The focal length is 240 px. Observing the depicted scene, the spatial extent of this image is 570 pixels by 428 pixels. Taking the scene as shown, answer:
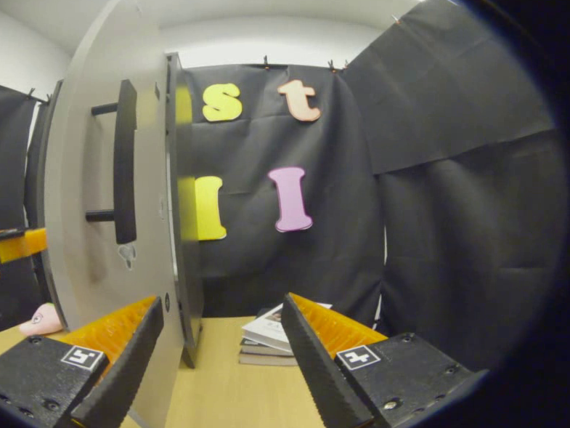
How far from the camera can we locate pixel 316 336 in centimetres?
10.1

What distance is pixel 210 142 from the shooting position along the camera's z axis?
955mm

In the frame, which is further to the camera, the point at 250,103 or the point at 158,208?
the point at 250,103

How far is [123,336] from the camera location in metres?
0.078

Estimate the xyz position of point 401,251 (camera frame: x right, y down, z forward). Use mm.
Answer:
(511, 177, 901)

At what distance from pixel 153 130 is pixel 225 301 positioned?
2.770 feet

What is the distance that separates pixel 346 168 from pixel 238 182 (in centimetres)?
49.5

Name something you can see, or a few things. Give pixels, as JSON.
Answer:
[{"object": "pink plush toy", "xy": [41, 320]}, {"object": "worktop", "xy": [218, 408]}]

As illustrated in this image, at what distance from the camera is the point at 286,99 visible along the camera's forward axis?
104.4cm

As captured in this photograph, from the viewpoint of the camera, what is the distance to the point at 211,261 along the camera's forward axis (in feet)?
2.994

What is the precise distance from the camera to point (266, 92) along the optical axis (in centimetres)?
105.8

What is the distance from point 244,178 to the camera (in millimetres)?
994

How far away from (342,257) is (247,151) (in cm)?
68.6

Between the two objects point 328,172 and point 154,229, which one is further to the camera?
point 328,172

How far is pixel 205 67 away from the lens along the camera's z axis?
0.993 meters

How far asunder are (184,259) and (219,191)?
0.545 meters

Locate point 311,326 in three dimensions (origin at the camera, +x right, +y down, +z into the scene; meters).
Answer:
(0.018, 0.068, 0.113)
